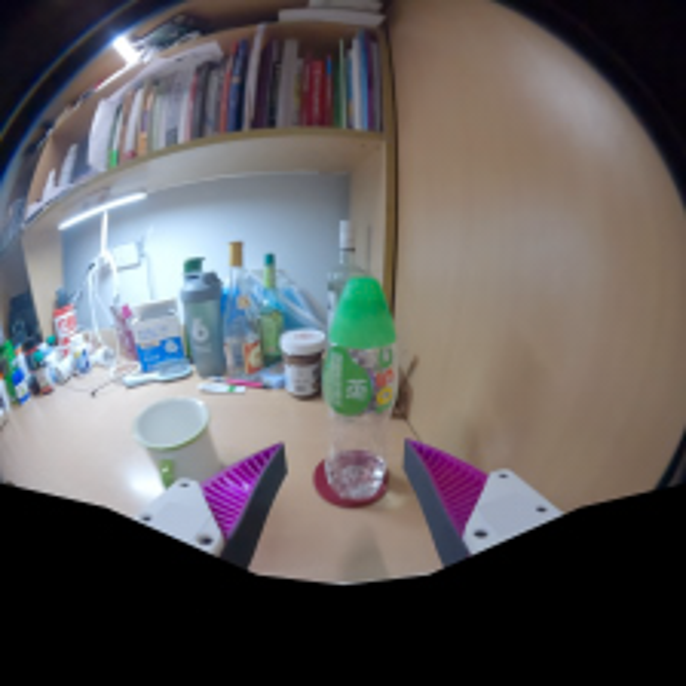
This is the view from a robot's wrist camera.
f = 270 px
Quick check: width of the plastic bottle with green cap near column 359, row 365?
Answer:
56 millimetres
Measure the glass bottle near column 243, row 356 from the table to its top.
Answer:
205 millimetres
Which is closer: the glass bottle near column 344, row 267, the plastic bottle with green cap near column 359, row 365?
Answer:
the plastic bottle with green cap
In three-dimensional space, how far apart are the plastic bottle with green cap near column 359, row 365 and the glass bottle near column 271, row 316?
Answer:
386 millimetres
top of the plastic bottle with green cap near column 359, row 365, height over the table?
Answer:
233 millimetres
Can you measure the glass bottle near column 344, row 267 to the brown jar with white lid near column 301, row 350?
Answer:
178 millimetres
